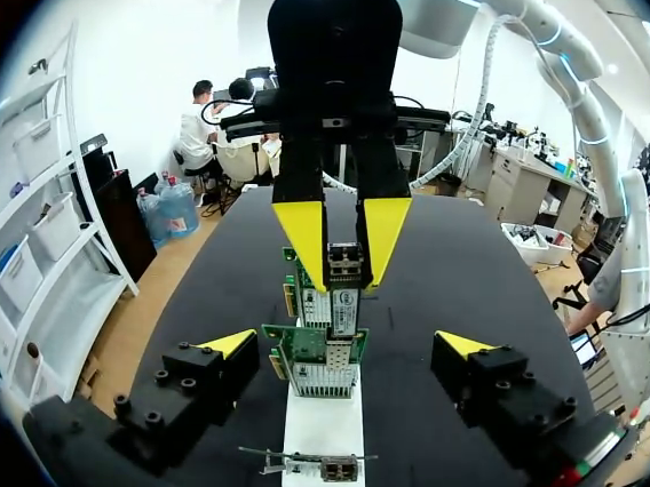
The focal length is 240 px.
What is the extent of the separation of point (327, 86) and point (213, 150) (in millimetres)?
2143

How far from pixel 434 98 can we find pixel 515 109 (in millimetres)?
1109

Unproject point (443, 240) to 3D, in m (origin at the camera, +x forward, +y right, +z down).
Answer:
(0.459, 0.246, -0.007)

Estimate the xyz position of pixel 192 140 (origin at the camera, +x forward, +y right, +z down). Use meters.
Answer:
(1.811, -1.219, -0.935)

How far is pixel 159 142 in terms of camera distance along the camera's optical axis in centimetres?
183.7

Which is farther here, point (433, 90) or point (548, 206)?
point (433, 90)

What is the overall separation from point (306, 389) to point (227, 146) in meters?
1.902

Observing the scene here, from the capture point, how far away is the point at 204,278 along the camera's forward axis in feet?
1.222

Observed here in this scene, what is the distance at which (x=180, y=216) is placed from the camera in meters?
1.658

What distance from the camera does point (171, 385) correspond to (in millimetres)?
54

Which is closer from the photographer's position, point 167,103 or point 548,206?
point 548,206

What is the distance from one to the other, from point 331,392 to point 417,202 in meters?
0.513

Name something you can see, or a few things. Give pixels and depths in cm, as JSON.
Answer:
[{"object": "stand", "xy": [323, 439], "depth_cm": 18.4}, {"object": "module", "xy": [345, 264], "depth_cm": 10.2}]

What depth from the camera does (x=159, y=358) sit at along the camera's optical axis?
0.246 meters

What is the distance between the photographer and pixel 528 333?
0.264 metres

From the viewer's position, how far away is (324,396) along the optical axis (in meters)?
0.214

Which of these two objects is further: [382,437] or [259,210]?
[259,210]

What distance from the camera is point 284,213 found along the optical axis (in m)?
0.104
